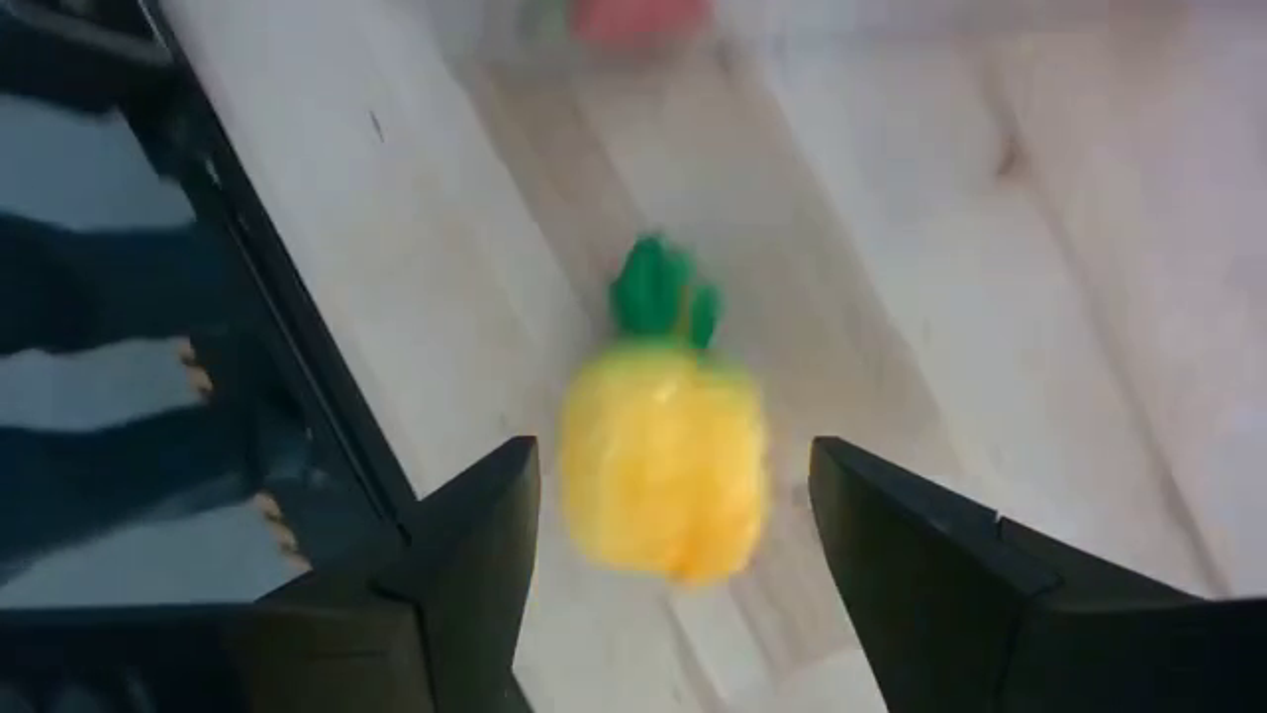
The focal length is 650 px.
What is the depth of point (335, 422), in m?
0.19
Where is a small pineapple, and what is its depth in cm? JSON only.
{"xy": [664, 460], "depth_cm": 13.6}
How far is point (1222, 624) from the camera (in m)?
0.04
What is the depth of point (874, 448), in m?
0.17
